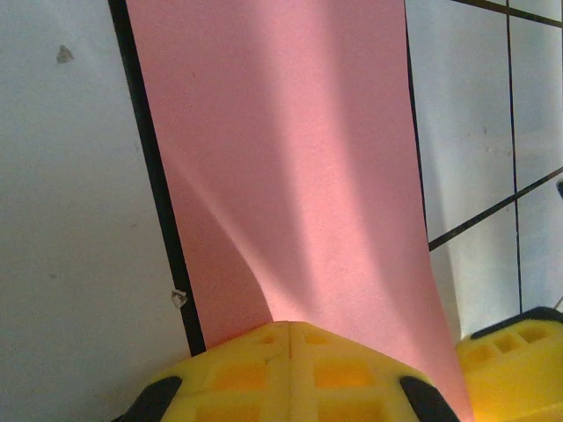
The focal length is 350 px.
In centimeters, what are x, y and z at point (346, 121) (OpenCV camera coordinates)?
(2.1, -2.8, 10.8)

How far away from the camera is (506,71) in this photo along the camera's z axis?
184 millimetres

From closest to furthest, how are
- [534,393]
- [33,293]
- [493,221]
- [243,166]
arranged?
[33,293], [243,166], [534,393], [493,221]

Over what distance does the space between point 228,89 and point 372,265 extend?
0.244 feet

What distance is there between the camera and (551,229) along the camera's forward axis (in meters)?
0.244

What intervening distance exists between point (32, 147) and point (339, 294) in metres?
0.087

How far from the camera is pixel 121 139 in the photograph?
6.8 cm

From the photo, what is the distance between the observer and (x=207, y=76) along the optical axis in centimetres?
7.9

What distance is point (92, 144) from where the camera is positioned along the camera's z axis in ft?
0.214

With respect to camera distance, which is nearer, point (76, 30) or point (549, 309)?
point (76, 30)

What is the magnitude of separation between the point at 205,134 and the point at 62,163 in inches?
1.15

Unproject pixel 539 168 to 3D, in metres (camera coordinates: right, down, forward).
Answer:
(0.169, -0.029, 0.224)

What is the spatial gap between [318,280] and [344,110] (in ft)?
0.172

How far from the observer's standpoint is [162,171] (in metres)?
0.073

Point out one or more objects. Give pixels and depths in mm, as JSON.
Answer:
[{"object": "paper", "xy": [290, 158], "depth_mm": 95}]

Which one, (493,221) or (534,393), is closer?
(534,393)

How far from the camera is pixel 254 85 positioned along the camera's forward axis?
0.285ft

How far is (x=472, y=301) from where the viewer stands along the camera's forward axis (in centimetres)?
17.0
